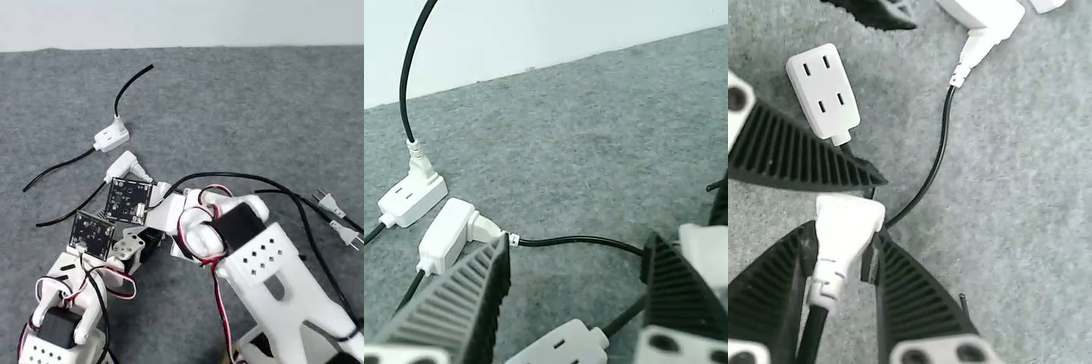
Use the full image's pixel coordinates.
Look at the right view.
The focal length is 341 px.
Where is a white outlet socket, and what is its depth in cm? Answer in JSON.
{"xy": [822, 89], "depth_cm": 19.7}
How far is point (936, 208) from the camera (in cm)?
25.4
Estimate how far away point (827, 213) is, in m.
0.117
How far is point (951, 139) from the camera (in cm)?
24.8
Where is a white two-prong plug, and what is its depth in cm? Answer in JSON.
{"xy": [846, 227], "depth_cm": 11.5}
